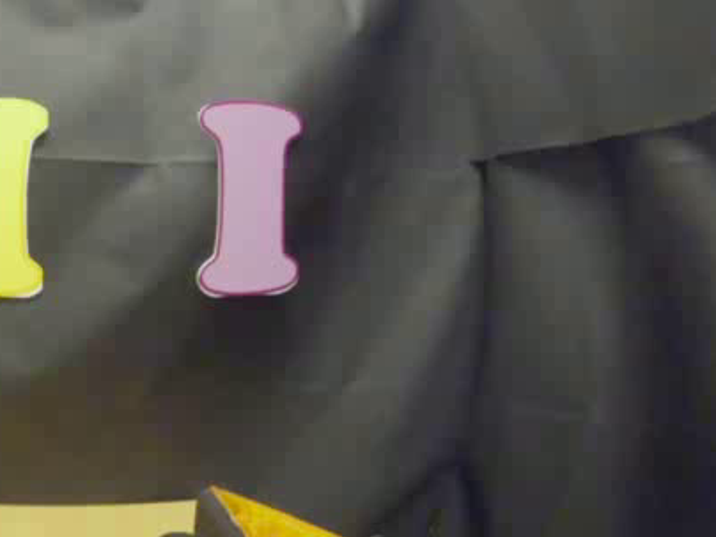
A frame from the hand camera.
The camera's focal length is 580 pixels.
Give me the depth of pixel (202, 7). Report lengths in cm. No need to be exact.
Estimated at 80 centimetres.

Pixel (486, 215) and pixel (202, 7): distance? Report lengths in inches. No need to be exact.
That's roughly 23 inches.

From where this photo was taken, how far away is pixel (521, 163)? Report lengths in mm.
879 millimetres from the camera.

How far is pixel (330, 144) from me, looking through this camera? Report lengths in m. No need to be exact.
Around 0.85 metres.

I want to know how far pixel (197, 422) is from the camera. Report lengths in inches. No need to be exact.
Looks like 30 inches.

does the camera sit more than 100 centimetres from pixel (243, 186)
No.

